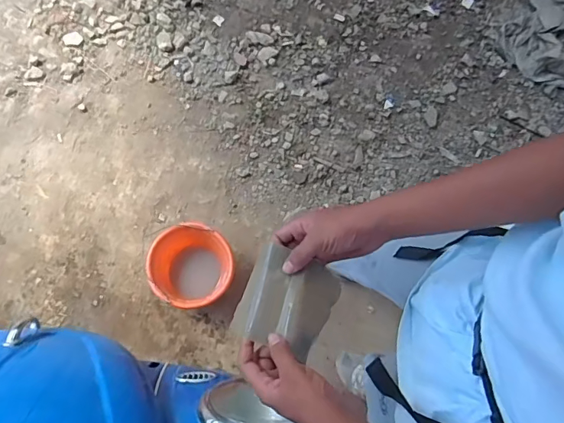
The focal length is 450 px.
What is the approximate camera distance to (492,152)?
162.9cm

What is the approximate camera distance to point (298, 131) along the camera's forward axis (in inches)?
61.70

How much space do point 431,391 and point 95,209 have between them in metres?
1.213

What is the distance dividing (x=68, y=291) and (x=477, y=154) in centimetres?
145.4

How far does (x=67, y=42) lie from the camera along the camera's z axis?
1554 millimetres

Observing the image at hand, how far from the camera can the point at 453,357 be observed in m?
0.511

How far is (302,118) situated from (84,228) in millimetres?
821

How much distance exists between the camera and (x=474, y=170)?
0.455 metres

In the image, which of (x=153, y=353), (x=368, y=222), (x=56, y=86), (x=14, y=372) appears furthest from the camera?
(x=56, y=86)

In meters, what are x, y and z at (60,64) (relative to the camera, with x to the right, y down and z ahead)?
(-0.780, -0.518, 1.537)

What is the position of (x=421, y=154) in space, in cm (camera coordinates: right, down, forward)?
(49.8, -20.6, 160.2)

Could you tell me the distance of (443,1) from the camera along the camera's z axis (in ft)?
5.784

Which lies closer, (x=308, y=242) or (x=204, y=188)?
(x=308, y=242)

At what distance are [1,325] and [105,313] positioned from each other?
303mm

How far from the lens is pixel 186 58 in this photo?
159.4cm

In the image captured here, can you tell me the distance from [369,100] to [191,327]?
39.26 inches

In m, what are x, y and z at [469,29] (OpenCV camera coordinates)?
(0.735, -0.714, 1.742)

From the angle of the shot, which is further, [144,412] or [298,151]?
[298,151]

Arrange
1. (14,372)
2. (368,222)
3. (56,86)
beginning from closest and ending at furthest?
1. (368,222)
2. (14,372)
3. (56,86)

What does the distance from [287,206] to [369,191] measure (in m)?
0.285

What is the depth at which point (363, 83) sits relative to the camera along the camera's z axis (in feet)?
5.402

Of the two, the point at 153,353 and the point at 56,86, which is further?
the point at 56,86

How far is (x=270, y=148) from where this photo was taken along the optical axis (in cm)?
154.5
